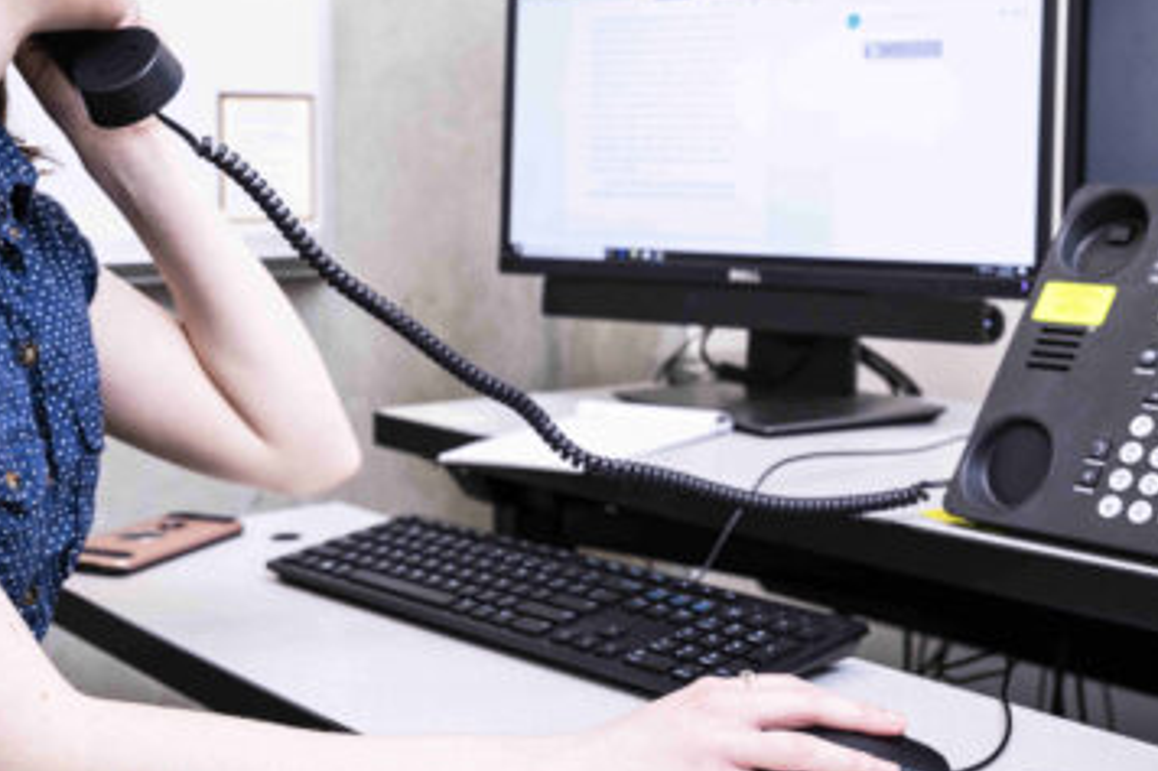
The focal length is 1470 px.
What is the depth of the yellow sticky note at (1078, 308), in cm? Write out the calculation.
Edge pixels: (1034, 302), (1110, 308)
Real size ≈ 5.5 cm
Apparent size = √((1110 − 1034)² + (308 − 302)²) = 76 px
Depth = focal length × real size / apparent size = 1470 × 5.5 / 76 = 106.4 cm
